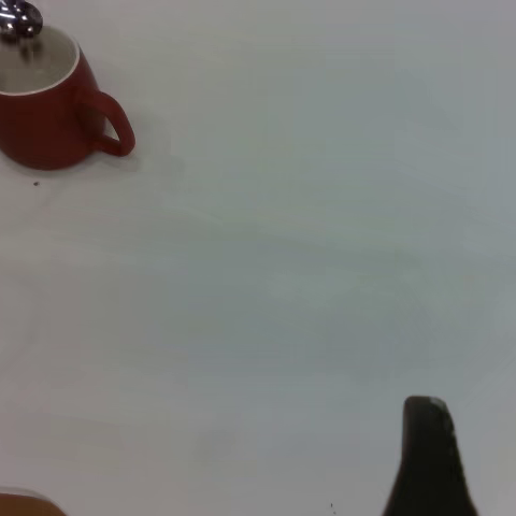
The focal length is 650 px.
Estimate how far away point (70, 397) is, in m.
0.452
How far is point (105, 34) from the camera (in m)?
0.625
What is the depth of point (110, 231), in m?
0.519
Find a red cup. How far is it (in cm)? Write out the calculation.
Pixel: (36, 124)
Edge pixels: (40, 34), (65, 165)
Size in pixels = √((65 - 40)² + (165 - 34)²) = 133 px
Physical size ≈ 10.0 cm
Depth = focal length × physical size / size in pixels = 650 × 10.0 / 133 = 48.9 cm
